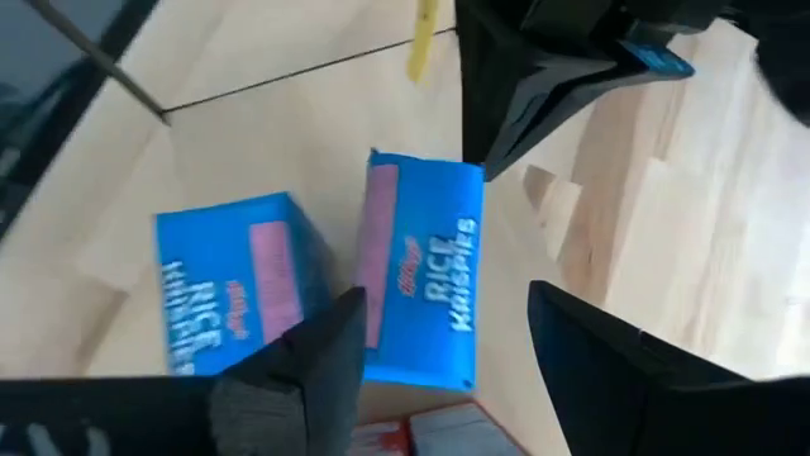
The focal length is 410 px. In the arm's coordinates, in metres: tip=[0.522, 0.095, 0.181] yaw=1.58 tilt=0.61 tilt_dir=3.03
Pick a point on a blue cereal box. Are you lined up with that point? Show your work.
Blue cereal box: pixel (241, 248)
Spot straight below the gripper: (446, 300)
Offset right in the image: about -0.059 m
Offset up in the image: about 0.015 m
Image right, in the arm's axes = (cos(yaw), sin(yaw)) = (cos(1.58), sin(1.58)) = (-0.009, 1.000)
Image up, in the arm's axes = (-sin(yaw), cos(yaw)) = (-1.000, -0.009)
Move = offset right * image right + offset up * image up = -0.059 * (-0.009, 1.000) + 0.015 * (-1.000, -0.009) = (-0.014, -0.059) m
New position = tip + move = (0.522, 0.095) + (-0.014, -0.059) = (0.508, 0.036) m
Distance to move = sqrt((-0.014)^2 + (-0.059)^2) = 0.061 m
Lined up (within 0.02 m)? 0.061 >= 0.02, so no
